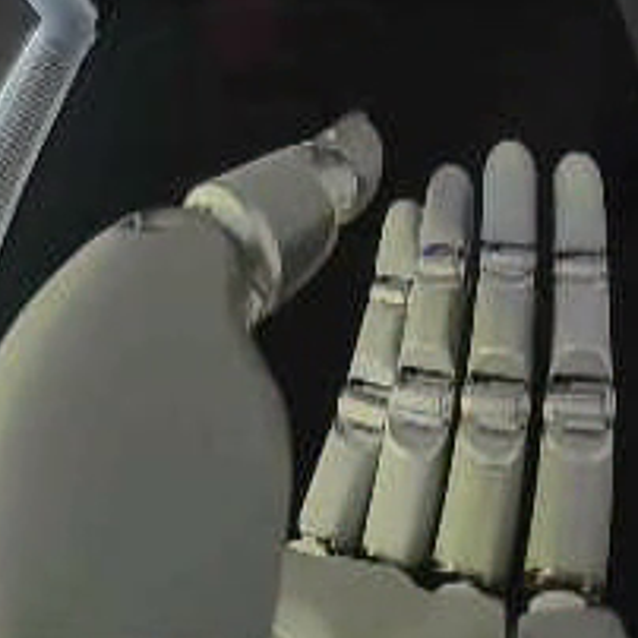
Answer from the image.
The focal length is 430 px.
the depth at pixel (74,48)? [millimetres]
Approximately 1353 mm.
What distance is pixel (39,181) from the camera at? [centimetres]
Approximately 126.9 cm.
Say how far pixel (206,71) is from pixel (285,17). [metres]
Approximately 0.249 m.
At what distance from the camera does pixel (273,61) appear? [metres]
Approximately 1.020 m.
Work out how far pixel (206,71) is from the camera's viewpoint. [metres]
Approximately 1.098 m.
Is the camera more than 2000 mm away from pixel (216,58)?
Nope.
